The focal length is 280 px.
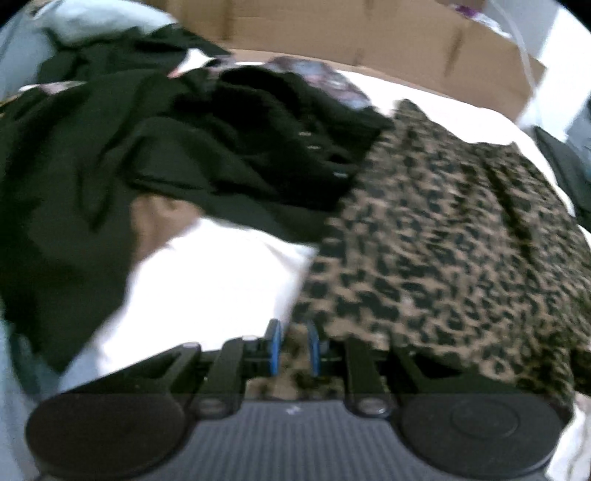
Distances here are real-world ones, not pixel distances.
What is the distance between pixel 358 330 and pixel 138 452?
178mm

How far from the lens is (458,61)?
40.3 centimetres

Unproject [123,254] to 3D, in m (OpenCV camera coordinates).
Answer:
(-0.131, -0.004, 0.184)

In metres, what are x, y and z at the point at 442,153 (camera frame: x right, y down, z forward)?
(0.201, -0.140, 0.302)

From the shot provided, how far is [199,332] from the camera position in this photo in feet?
0.649

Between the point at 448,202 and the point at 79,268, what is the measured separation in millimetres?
375

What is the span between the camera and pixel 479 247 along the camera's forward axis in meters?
0.246

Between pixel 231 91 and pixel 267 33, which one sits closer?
pixel 231 91

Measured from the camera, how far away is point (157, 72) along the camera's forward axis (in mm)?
238

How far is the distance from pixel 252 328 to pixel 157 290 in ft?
0.280

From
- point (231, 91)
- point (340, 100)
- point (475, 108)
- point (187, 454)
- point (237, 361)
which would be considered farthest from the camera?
point (475, 108)

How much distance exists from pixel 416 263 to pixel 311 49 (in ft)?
1.805

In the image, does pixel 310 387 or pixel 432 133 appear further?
pixel 432 133

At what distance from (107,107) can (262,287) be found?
249mm

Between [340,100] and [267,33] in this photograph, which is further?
[267,33]

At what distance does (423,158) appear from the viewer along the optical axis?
28.7 centimetres

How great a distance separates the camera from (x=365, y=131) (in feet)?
0.844

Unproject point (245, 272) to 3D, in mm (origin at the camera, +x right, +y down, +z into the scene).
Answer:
(-38, 11, 224)

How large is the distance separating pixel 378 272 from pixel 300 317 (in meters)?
0.077

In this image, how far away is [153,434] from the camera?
4.4 cm

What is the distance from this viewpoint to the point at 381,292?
213 mm

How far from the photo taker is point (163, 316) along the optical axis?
19.9 cm

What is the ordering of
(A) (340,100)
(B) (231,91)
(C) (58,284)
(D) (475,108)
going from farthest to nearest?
(D) (475,108)
(A) (340,100)
(B) (231,91)
(C) (58,284)
